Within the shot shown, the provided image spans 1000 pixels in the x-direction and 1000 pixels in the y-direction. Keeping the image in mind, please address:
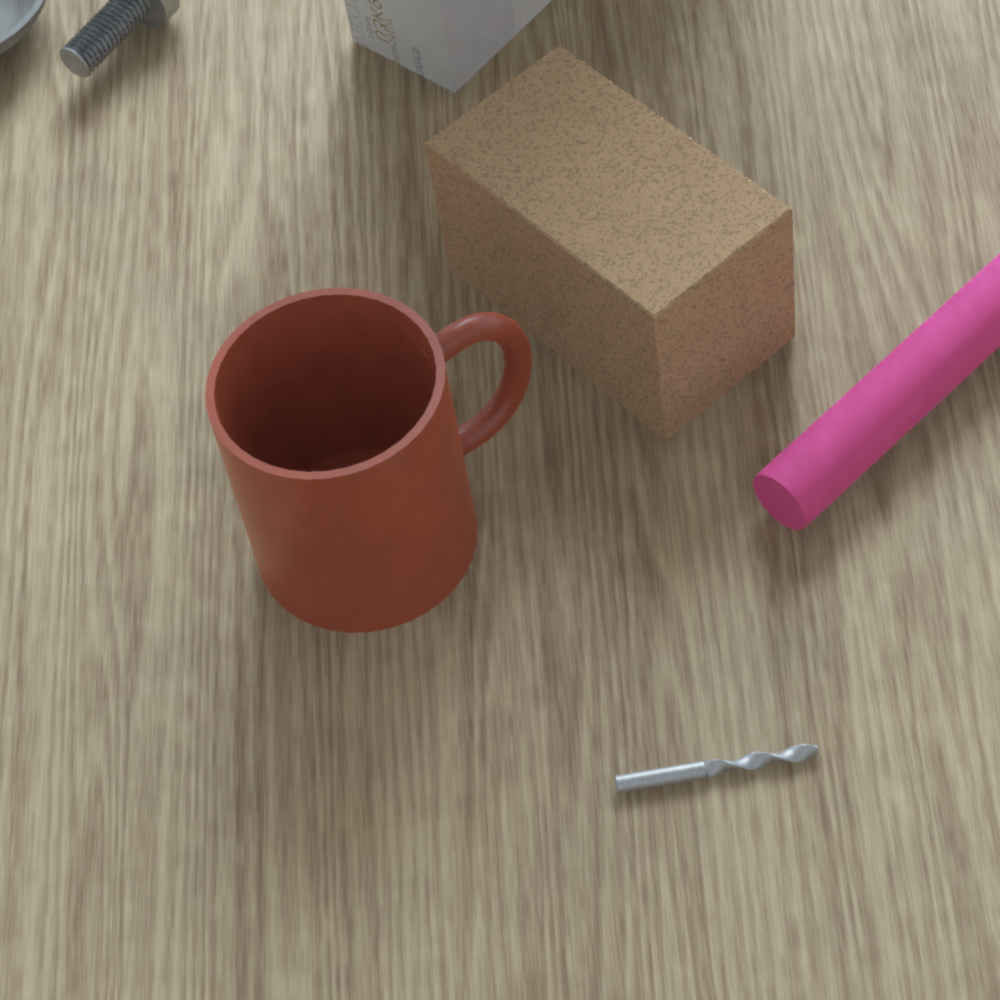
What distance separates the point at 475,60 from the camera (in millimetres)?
1049

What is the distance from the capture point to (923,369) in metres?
0.91

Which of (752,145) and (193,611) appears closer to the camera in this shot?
(193,611)

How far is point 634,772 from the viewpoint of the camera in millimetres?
852

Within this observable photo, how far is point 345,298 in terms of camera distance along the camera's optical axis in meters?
0.87

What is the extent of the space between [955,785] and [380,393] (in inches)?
9.57

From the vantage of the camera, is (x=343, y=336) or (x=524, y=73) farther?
(x=524, y=73)

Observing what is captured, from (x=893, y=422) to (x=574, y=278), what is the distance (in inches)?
4.85

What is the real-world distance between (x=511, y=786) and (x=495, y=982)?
0.07 meters

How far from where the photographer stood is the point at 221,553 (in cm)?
92.8

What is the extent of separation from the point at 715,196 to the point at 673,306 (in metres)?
0.05

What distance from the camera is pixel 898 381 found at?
90.8cm

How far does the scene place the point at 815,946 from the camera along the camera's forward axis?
32.04 inches

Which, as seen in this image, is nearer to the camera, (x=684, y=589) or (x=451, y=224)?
(x=684, y=589)

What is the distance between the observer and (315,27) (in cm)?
108.0

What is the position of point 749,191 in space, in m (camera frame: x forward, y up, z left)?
(0.905, 0.109, -0.088)

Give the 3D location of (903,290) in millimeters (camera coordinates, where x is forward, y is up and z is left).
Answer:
(964, 79, -151)

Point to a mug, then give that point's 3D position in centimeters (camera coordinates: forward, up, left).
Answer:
(343, 412), at (92.4, 3.1, 5.6)
